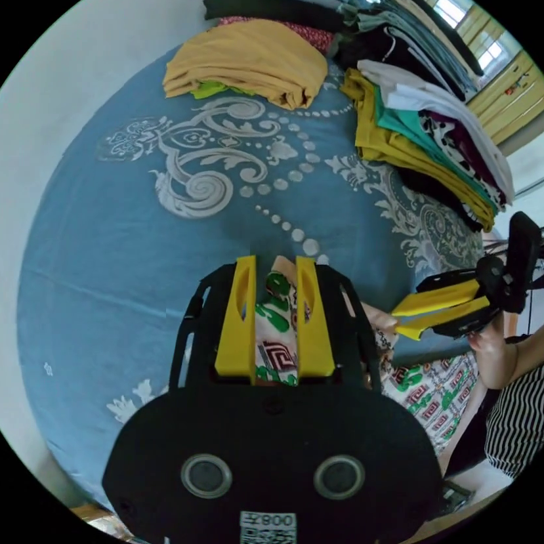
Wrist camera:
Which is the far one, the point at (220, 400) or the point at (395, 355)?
the point at (395, 355)
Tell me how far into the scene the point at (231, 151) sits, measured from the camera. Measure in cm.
19.5 cm
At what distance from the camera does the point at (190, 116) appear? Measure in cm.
19.3 cm
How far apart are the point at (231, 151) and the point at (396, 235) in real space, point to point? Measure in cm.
24.1 cm
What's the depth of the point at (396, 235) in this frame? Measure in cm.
21.5 cm
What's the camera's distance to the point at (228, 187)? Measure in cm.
18.9 cm
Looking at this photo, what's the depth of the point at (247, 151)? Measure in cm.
19.9 cm
